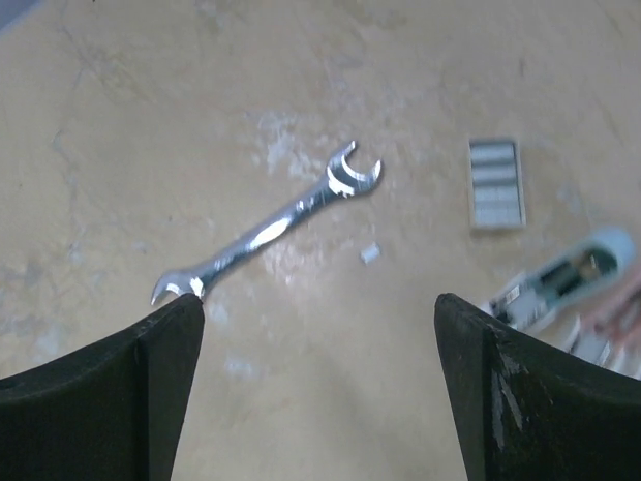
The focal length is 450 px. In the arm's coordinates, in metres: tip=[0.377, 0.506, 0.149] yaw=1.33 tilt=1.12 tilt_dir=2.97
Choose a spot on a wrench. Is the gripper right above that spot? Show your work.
Wrench: at (343, 183)
Going straight down, the gripper lands at: (349, 325)
Gap right in the image ≈ -0.002 m
Gap up in the image ≈ 0.090 m
Image right, in the arm's axes = (cos(yaw), sin(yaw)) = (cos(1.33), sin(1.33)) = (0.238, 0.971)
Image up, in the arm's axes = (-sin(yaw), cos(yaw)) = (-0.971, 0.238)
Move = gap right * image right + gap up * image up = -0.002 * (0.238, 0.971) + 0.090 * (-0.971, 0.238) = (-0.088, 0.019) m
Target = tip + move = (0.377, 0.506) + (-0.088, 0.019) = (0.289, 0.525) m
Length of the move = sqrt((-0.088)^2 + 0.019^2) = 0.090 m
Lined up (within 0.02 m)? 0.090 >= 0.02, so no
